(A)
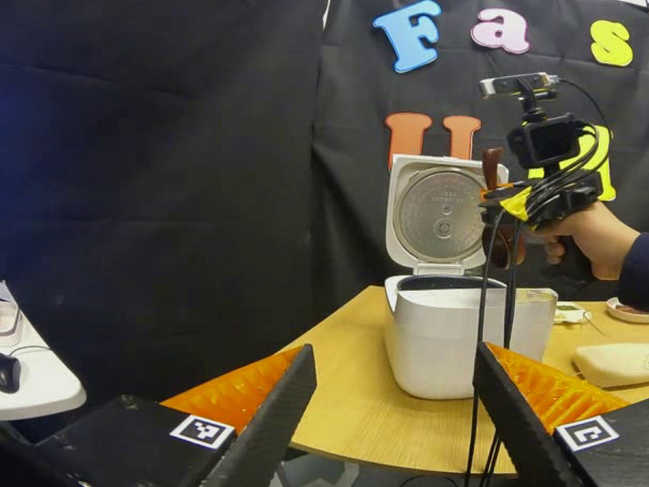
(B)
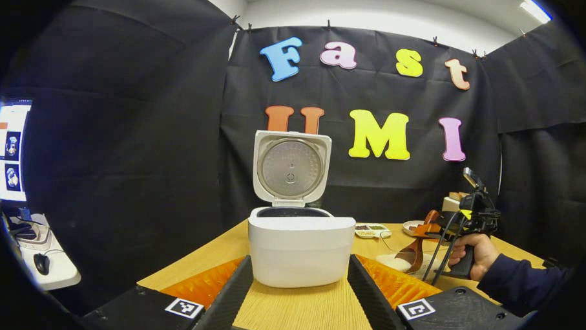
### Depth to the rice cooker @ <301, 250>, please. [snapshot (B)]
35.0 cm

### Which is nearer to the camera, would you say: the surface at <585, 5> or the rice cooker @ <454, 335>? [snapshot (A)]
the rice cooker @ <454, 335>

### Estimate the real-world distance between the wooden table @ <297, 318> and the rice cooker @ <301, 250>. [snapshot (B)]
15.7 cm

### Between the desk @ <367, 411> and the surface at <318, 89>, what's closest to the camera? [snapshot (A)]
the desk @ <367, 411>

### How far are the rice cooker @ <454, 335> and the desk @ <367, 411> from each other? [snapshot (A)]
17.5 cm

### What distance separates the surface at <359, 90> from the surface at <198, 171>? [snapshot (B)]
99.6 cm

